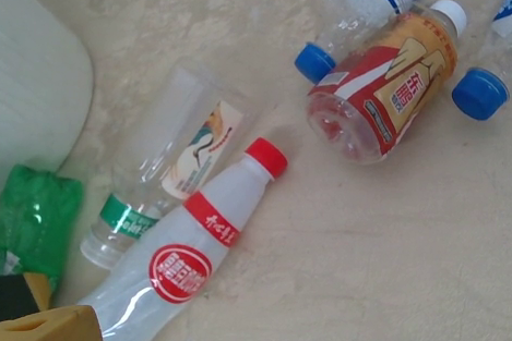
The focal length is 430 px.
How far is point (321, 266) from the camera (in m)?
0.297
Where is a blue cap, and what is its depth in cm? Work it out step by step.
Pixel: (479, 94)
Edge pixels: (462, 110), (496, 76)
Apparent size = sqrt((496 - 462)**2 + (110 - 76)**2) = 48 px
Physical size ~ 2.9 cm
Distance from the camera = focal length * physical size / apparent size = 430 * 2.9 / 48 = 26.0 cm
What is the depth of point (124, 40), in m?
0.427
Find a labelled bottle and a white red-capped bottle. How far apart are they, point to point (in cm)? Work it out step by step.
Labelled bottle: pixel (362, 107), depth ~ 25.1 cm
White red-capped bottle: pixel (164, 270), depth ~ 27.4 cm
Difference in the image plane ~ 16.0 cm
Depth difference = 27.4 - 25.1 = 2.3 cm
Distance = sqrt(difference in the image plane**2 + depth difference**2) = sqrt(16.0**2 + 2.3**2) = 16.2 cm
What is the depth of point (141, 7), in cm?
43.7
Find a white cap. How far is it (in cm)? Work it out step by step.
Pixel: (448, 7)
Edge pixels: (438, 0), (465, 27)
Apparent size = sqrt((465 - 438)**2 + (27 - 0)**2) = 38 px
Physical size ~ 2.7 cm
Distance from the camera = focal length * physical size / apparent size = 430 * 2.7 / 38 = 30.6 cm
